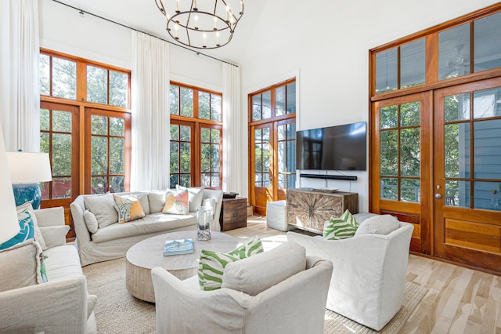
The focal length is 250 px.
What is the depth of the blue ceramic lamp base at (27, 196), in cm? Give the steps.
Edges: (14, 196), (41, 196)
True span ≈ 30.3 cm
Apparent span = 41 − 14 = 27 px
Depth = focal length × true span / apparent span = 250 × 30.3 / 27 = 280.6 cm
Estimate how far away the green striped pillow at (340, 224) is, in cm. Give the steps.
Edges: (324, 224), (359, 224)
True span ≈ 29.8 cm
Apparent span = 359 − 324 = 35 px
Depth = focal length × true span / apparent span = 250 × 29.8 / 35 = 212.9 cm
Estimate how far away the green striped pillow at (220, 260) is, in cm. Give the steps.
Edges: (197, 266), (264, 251)
True span ≈ 34.7 cm
Apparent span = √((264 − 197)² + (266 − 251)²) = 69 px
Depth = focal length × true span / apparent span = 250 × 34.7 / 69 = 125.7 cm
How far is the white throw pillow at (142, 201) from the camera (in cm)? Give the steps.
Edges: (135, 192), (149, 214)
True span ≈ 42.2 cm
Apparent span = √((149 − 135)² + (214 − 192)²) = 26 px
Depth = focal length × true span / apparent span = 250 × 42.2 / 26 = 405.8 cm
